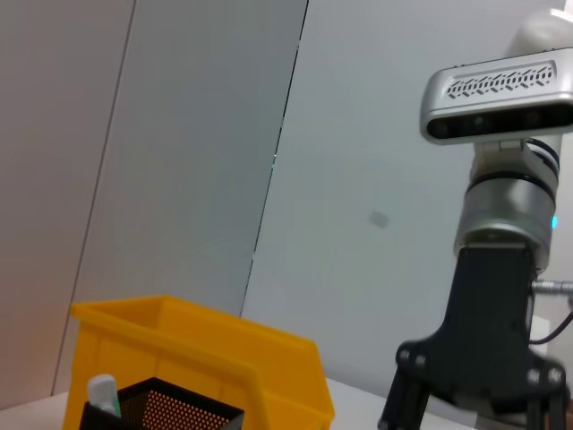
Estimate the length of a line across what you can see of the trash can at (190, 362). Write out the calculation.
Real span: about 22.6 cm
Opposite edges: (72, 362), (320, 362)
Span in pixels = 320 - 72 = 248 px
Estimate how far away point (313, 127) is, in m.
0.912
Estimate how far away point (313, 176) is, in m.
0.909
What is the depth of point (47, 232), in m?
0.526
